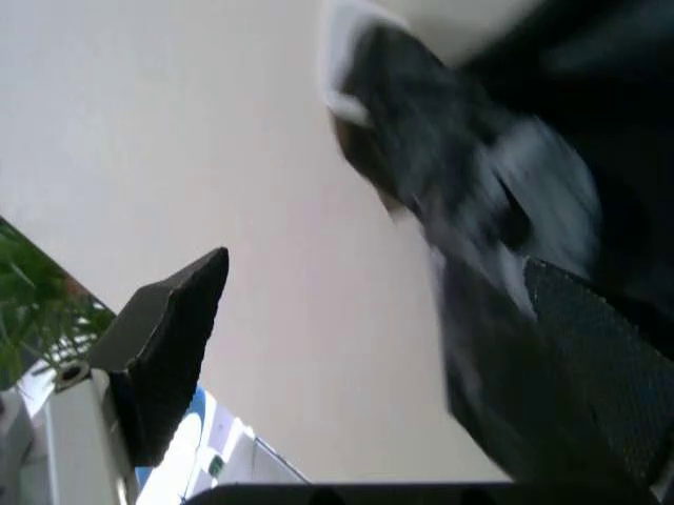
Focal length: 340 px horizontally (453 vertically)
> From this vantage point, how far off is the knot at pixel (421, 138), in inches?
5.9 inches
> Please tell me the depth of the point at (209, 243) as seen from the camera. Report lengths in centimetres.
38.6 centimetres
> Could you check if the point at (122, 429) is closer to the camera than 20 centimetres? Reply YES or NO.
YES
